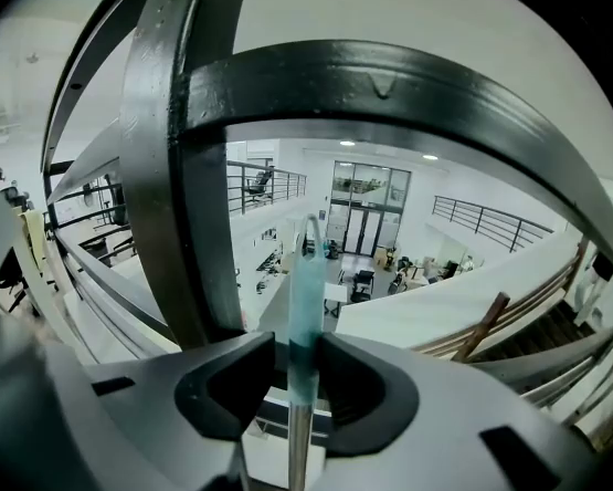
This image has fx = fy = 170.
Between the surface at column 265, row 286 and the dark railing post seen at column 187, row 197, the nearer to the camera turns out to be the dark railing post seen at column 187, row 197.
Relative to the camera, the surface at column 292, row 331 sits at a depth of 9.3 cm.
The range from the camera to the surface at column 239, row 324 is 12.1 cm.
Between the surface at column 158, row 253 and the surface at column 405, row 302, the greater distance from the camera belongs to the surface at column 405, row 302.
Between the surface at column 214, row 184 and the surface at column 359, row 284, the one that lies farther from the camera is the surface at column 359, row 284.
